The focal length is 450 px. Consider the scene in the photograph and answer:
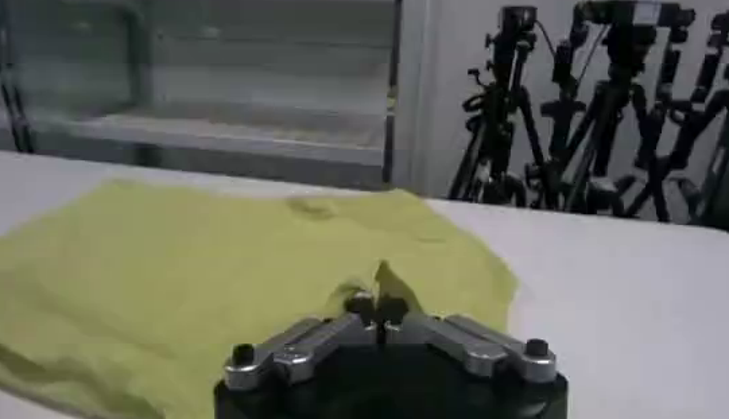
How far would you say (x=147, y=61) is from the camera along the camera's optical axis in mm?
1501

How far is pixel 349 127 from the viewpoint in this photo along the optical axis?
4.143 feet

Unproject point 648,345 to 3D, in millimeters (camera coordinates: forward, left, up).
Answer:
(339, -219, -105)

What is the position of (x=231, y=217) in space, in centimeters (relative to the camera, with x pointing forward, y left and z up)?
(52.7, 15.8, -1.0)

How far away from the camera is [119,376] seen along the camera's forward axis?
286 millimetres

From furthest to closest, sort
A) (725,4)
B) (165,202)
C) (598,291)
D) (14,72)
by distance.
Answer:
1. (725,4)
2. (14,72)
3. (165,202)
4. (598,291)

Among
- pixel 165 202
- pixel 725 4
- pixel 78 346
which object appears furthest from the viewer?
pixel 725 4

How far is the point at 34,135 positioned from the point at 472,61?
1.275 metres

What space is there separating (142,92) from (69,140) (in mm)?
334

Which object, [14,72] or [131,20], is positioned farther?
[131,20]

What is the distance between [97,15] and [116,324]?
1321mm

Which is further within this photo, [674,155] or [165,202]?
[674,155]

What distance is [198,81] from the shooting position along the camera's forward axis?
1.490m

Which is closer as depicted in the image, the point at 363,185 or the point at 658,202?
the point at 658,202

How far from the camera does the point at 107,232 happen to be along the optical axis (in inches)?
18.90

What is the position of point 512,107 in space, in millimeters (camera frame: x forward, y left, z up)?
(985, -328, 226)

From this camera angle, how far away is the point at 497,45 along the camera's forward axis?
105.4 cm

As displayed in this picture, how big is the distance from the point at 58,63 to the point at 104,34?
20.1 centimetres

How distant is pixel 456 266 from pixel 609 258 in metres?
0.173

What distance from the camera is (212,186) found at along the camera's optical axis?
625 mm

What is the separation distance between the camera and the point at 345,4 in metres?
1.311

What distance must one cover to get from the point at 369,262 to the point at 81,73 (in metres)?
1.257

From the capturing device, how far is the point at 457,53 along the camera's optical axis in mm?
1431
